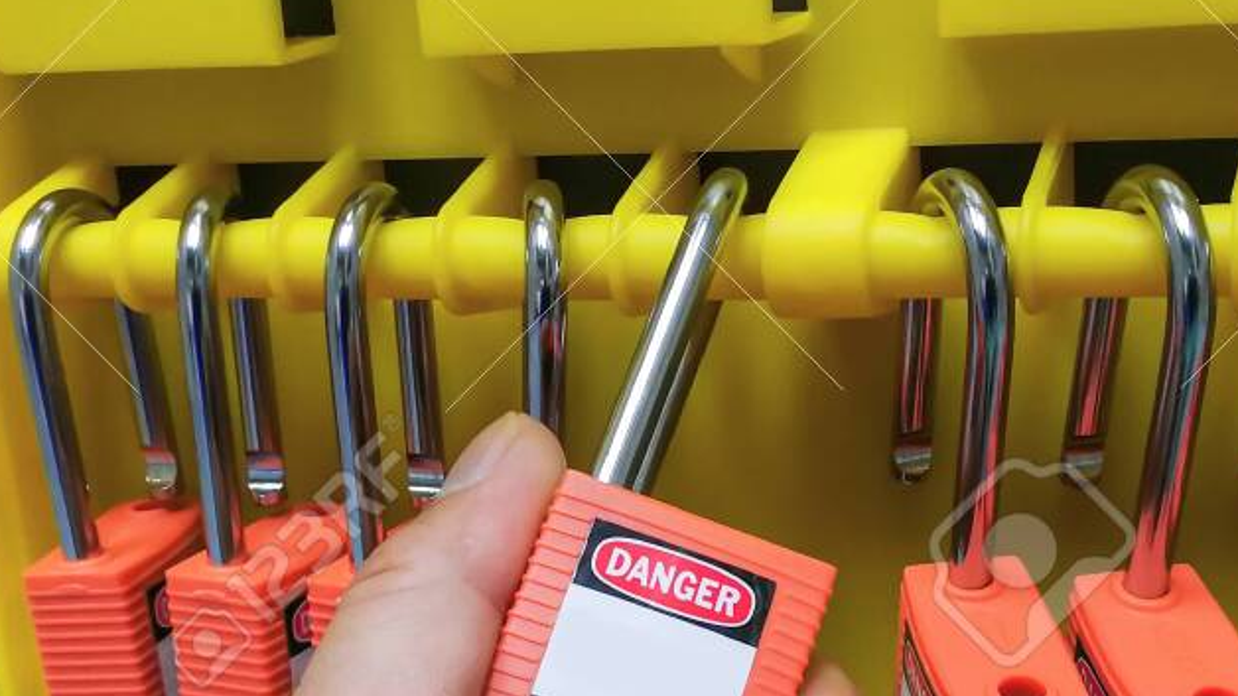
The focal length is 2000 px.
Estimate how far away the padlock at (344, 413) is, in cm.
33.4
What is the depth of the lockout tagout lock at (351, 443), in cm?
33.4
